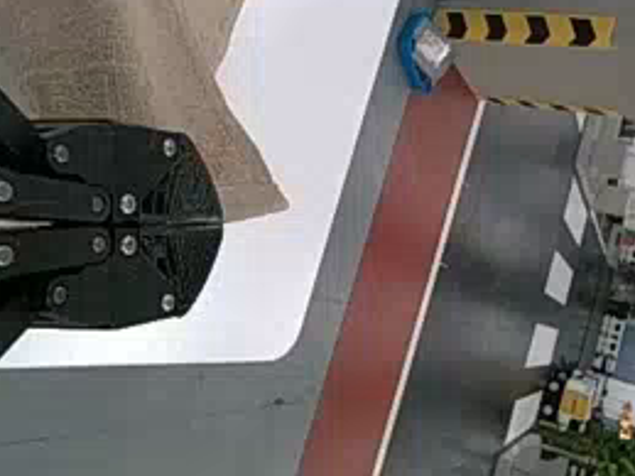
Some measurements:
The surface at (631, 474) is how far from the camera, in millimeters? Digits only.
7736
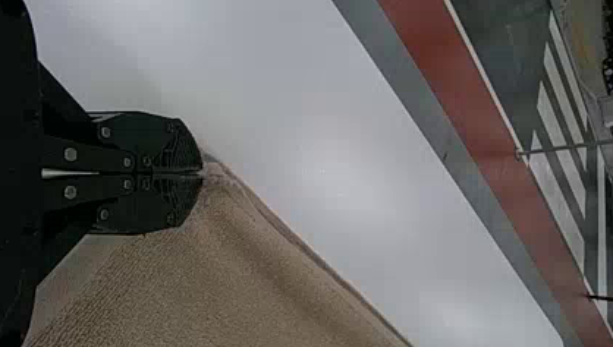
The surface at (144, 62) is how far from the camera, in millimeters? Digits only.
227
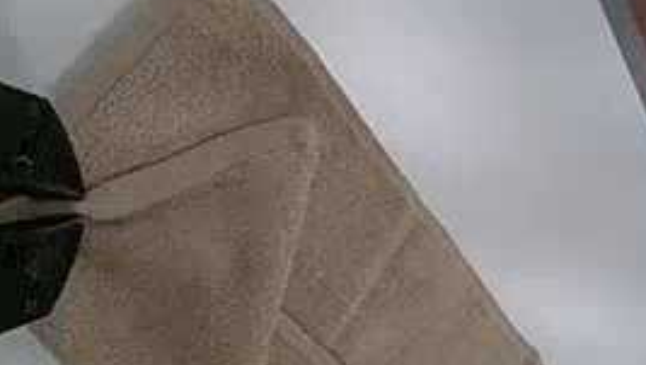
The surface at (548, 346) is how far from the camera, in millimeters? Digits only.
455
